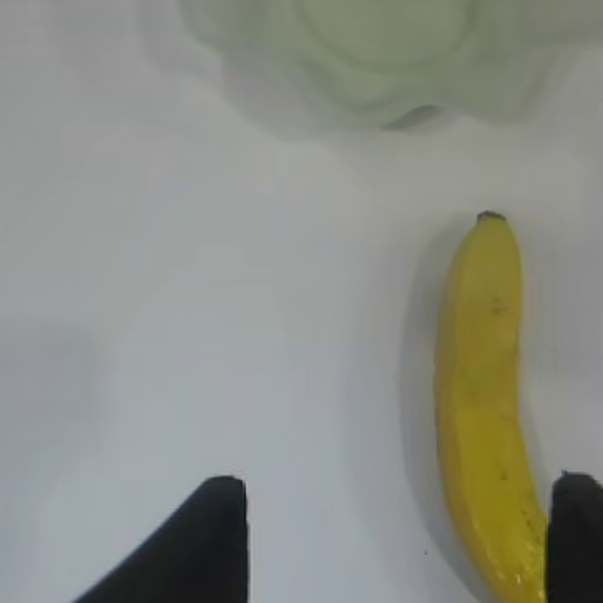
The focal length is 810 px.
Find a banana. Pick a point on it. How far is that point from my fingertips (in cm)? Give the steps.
Where the fingertips would meet: pixel (398, 535), depth ≈ 12.0 cm
Banana: pixel (490, 492), depth ≈ 31.7 cm
Ahead = object depth − fingertip depth = 31.7 − 12.0 = 19.7 cm
Right of the fingertips ≈ 4.0 cm
Down from the fingertips ≈ 3.5 cm
Straight-line distance = √(ahead² + right² + down²) = √(19.7² + 4.0² + 3.5²) = 20.4 cm
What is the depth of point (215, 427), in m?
0.356
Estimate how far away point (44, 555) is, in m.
0.335
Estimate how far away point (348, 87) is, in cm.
41.1
